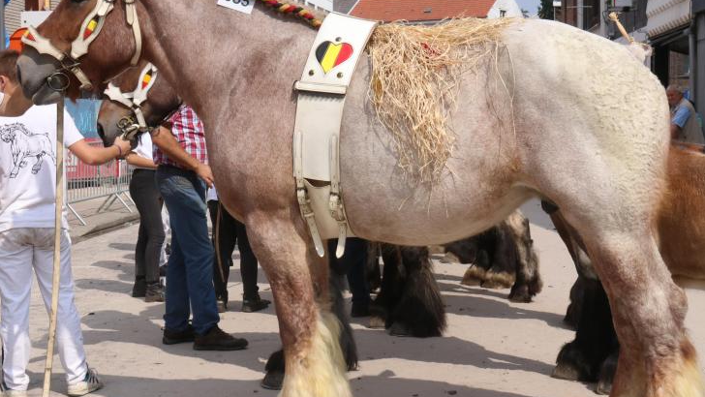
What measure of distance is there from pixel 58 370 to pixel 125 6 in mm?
2868

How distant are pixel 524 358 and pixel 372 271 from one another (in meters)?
2.70

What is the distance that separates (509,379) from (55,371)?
123 inches

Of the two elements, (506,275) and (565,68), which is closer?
(565,68)

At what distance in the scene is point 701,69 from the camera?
18.7 meters

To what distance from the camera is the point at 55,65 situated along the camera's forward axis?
4.23 meters

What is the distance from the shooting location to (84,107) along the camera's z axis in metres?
17.6

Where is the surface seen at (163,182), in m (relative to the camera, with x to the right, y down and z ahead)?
(-1.42, -0.12, 6.23)

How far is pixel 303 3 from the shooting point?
4299mm

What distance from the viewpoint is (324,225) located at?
159 inches

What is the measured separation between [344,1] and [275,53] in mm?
58308

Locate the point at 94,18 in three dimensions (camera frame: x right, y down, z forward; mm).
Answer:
(-1301, -906, 4181)

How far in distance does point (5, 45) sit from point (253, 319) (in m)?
14.8

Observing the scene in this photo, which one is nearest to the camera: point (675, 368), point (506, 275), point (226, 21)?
point (675, 368)

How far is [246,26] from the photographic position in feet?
13.7

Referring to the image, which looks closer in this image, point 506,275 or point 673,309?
point 673,309

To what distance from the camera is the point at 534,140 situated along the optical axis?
358cm

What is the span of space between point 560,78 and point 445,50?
540mm

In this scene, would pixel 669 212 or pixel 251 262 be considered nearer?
pixel 669 212

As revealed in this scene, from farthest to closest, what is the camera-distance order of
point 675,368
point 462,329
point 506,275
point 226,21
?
point 506,275 > point 462,329 > point 226,21 > point 675,368

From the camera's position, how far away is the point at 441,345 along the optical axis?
6262 mm

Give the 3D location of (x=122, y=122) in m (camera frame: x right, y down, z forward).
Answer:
(-1.46, -0.48, 5.26)

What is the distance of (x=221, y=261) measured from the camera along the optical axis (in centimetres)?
783
